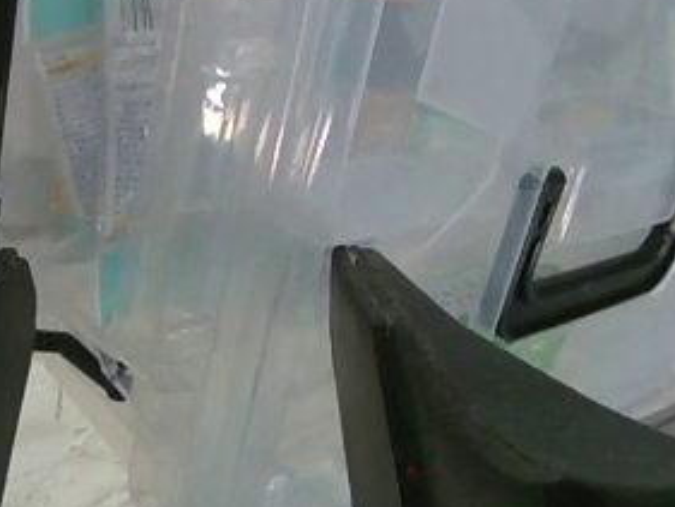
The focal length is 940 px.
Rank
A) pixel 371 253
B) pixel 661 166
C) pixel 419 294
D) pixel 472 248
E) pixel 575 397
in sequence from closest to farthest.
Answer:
pixel 575 397 → pixel 419 294 → pixel 371 253 → pixel 472 248 → pixel 661 166

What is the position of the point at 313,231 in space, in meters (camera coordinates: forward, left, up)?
(0.145, 0.004, 0.003)

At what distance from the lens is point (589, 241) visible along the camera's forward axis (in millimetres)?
218

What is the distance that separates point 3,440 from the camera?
128 millimetres

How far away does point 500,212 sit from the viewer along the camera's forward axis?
0.600ft

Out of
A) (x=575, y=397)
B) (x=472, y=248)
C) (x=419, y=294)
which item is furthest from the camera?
(x=472, y=248)

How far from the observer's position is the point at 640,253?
0.787 ft

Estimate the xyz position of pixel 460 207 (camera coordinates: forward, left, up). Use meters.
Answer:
(0.172, -0.021, 0.008)

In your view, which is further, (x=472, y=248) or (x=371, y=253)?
(x=472, y=248)

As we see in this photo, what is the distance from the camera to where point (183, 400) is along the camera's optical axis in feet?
0.512

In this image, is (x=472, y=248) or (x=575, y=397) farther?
(x=472, y=248)

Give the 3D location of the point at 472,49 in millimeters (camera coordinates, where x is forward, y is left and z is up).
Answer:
(153, -22, 33)

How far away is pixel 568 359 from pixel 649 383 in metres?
0.061

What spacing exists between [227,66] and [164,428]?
0.207 ft

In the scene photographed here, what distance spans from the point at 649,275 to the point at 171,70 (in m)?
0.148

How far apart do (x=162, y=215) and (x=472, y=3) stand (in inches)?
2.32

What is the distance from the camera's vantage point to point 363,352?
0.394ft

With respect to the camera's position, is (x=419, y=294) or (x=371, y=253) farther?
(x=371, y=253)

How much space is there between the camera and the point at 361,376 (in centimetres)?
12.3

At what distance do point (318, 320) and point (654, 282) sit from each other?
121mm

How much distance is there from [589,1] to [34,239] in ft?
0.517

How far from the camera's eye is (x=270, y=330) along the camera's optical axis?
5.87 inches

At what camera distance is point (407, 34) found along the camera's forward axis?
0.461ft
